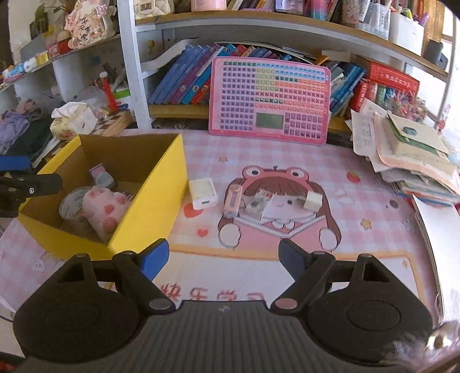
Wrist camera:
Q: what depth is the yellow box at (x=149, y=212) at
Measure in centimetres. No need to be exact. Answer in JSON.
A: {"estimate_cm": 26}
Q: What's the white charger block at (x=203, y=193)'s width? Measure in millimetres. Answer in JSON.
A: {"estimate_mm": 43}
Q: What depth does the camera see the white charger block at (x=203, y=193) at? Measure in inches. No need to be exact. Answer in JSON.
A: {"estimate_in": 14}
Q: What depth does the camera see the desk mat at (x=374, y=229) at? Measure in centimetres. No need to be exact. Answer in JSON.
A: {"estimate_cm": 32}
